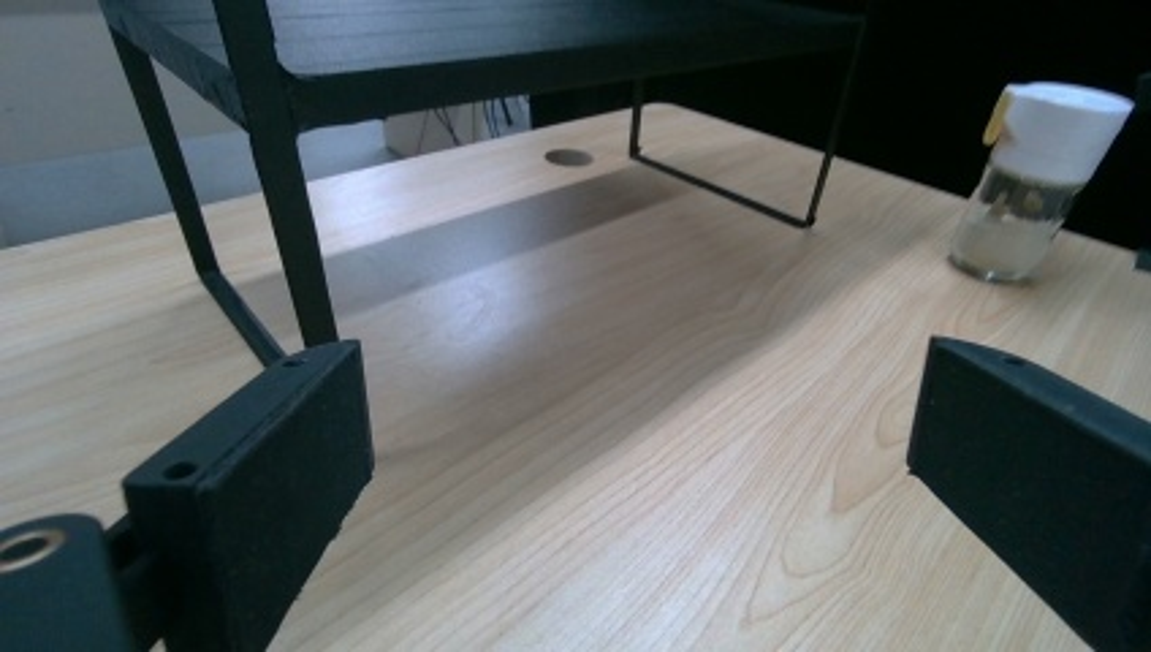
- Is the shaker at pixel 1035,186 small enough across to fit a 10 centimetres opening? Reply YES or NO.
- YES.
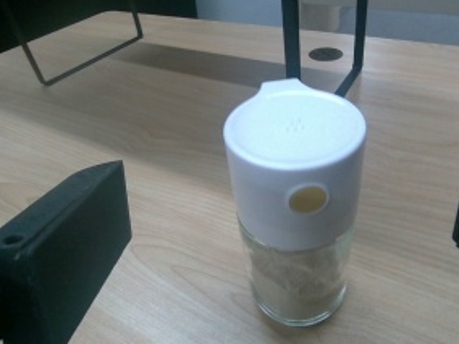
- Is the white lid at pixel 294,205 small enough across to fit a 4 centimetres opening? Reply YES or NO.
- NO.
